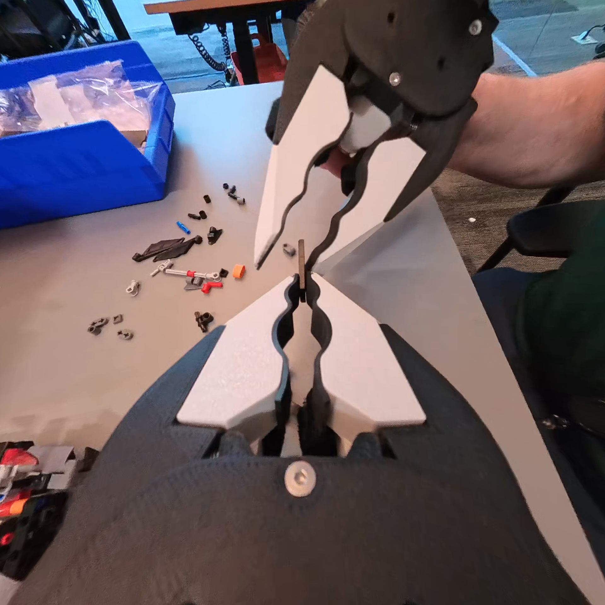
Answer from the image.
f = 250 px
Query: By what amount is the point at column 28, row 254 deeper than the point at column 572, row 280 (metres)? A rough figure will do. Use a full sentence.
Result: Relative to the point at column 572, row 280, the point at column 28, row 254 is further back by 0.09 m.
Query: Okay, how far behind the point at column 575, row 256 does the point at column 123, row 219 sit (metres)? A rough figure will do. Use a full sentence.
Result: With the point at column 575, row 256 set to zero depth, the point at column 123, row 219 sits at 0.10 m.
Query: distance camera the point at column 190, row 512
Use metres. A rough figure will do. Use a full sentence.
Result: Along the camera's viewing axis, the point at column 190, row 512 is 0.04 m out.
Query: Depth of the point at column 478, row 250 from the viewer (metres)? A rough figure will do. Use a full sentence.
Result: The point at column 478, row 250 is at a depth of 1.16 m.
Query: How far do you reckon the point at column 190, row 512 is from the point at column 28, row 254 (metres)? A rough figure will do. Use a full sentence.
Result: A string stretched from the point at column 190, row 512 to the point at column 28, row 254 would measure 0.42 m.
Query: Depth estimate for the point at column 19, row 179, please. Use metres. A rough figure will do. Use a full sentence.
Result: Seen from the camera, the point at column 19, row 179 lies at a depth of 0.28 m.
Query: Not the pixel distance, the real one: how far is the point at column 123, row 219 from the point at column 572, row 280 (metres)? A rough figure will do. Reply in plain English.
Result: Straight-line distance, the point at column 123, row 219 to the point at column 572, row 280: 0.48 m.
